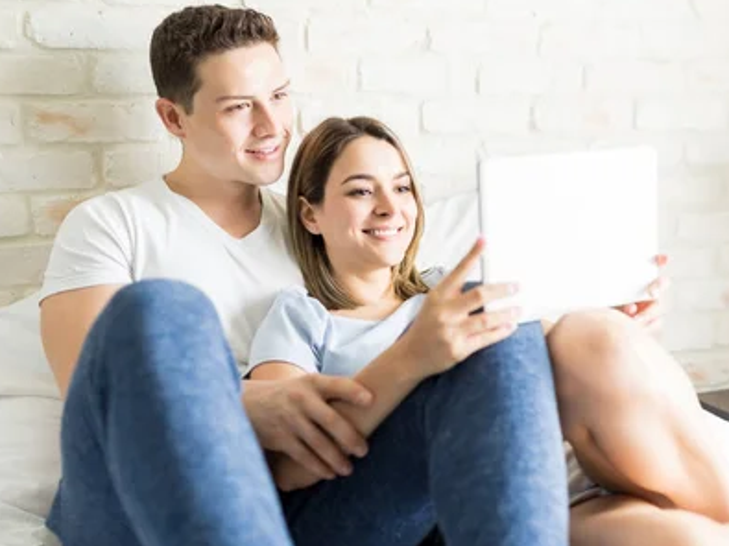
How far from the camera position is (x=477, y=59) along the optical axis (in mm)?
2083

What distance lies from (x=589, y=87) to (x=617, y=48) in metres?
0.10

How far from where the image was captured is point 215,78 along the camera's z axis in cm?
161

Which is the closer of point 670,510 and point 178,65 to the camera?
point 670,510

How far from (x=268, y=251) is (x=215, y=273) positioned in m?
0.09

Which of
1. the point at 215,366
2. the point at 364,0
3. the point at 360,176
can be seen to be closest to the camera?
the point at 215,366

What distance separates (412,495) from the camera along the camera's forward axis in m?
1.14

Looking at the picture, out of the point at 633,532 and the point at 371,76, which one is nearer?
the point at 633,532

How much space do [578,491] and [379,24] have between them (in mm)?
1026

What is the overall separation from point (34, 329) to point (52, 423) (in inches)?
7.7

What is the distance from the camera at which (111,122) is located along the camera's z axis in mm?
1872

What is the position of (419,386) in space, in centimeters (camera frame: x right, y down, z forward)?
(5, 11, 111)

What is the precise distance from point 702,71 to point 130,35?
114cm

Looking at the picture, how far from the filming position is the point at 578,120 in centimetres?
217

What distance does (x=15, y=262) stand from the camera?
6.06ft

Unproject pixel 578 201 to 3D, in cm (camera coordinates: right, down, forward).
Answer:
(23, -8, 120)

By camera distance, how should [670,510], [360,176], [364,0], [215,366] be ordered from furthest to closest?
[364,0] > [360,176] > [670,510] > [215,366]

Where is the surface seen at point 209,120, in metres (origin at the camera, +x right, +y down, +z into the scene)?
(-0.22, -0.22, 1.62)

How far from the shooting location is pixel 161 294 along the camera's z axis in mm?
969

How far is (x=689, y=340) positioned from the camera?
91.6 inches

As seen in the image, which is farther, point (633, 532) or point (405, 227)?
point (405, 227)

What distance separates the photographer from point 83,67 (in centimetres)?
184

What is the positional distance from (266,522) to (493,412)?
24 cm
